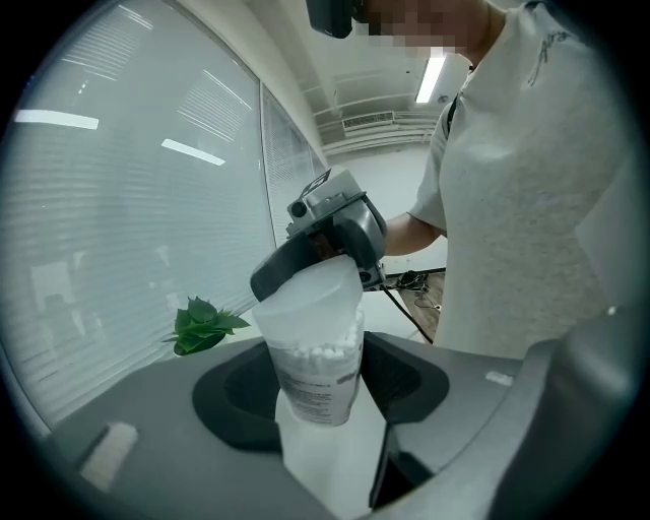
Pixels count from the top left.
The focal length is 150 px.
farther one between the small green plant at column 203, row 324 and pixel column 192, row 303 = pixel column 192, row 303
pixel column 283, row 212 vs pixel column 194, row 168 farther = pixel column 283, row 212
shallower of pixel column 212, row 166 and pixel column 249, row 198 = pixel column 212, row 166
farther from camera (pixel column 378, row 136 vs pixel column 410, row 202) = pixel column 410, row 202
